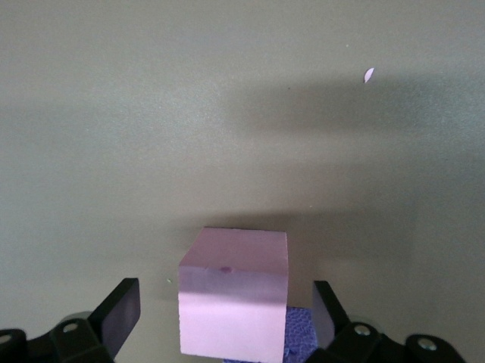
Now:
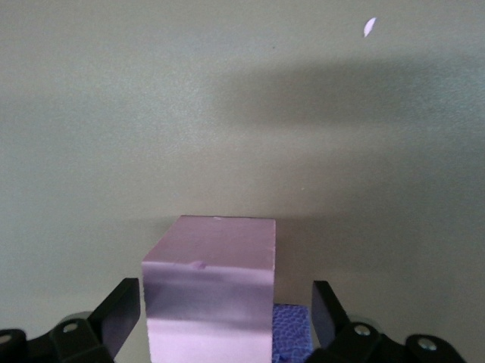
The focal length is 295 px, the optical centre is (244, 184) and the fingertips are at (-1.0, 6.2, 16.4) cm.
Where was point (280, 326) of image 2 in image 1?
[289, 325]
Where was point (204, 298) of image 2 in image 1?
[229, 297]
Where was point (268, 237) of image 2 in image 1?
[282, 248]
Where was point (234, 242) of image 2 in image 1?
[253, 251]
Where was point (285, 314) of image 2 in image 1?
[293, 315]
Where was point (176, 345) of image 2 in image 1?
[203, 337]
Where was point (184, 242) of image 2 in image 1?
[211, 250]
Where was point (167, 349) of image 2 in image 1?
[196, 340]
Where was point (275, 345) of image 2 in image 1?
[285, 340]
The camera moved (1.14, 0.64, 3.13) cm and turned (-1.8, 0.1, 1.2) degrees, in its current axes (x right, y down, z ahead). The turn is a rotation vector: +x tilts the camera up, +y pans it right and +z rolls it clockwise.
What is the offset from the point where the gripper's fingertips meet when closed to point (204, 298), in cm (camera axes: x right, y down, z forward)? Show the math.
Match in image 1: (229, 297)
Lens distortion: small
Corrected for the turn = (229, 297) rotated by (1.8, -0.1, -1.2) degrees = (231, 287)
Parallax in x = 231 - 204 = 27 px
Pixels from centre = 231 - 244 = -13 px
Depth = (focal length * move right - pixels from centre * move ahead) / parallax = (295 * 1.14 - (-13) * 3.13) / 27 = (336.3 - (-40.69)) / 27 = 376.99 / 27 = 14.0 cm
Right of the camera = (x - centre x) * depth / focal length = (204 - 244) * 14.0 / 295 = -1.9 cm
Down from the camera = (y - centre y) * depth / focal length = (298 - 184) * 14.0 / 295 = 5.4 cm
Offset = (right, down, depth) - fingertips = (-1.9, 5.4, 14.0) - (-1.0, 6.2, 16.4) = (-0.9, -0.8, -2.4) cm
Would closing now pinch that exact spot? maybe
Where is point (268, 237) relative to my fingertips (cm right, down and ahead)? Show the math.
Match in image 1: (282, 248)
Lens distortion: small
Corrected for the turn = (282, 248) rotated by (1.8, -0.1, -1.2) degrees = (282, 238)
Parallax in x = 282 - 268 = 14 px
Pixels from centre = 282 - 244 = 38 px
Depth = (focal length * move right - pixels from centre * move ahead) / parallax = (295 * 1.14 - 38 * 3.13) / 14 = (336.3 - 118.94) / 14 = 217.36 / 14 = 15.5 cm
Right of the camera = (x - centre x) * depth / focal length = (268 - 244) * 15.5 / 295 = 1.3 cm
Down from the camera = (y - centre y) * depth / focal length = (237 - 184) * 15.5 / 295 = 2.8 cm
Offset = (right, down, depth) - fingertips = (1.3, 2.8, 15.5) - (-1.0, 6.2, 16.4) = (2.3, -3.4, -0.9) cm
Would closing now pinch that exact spot? no
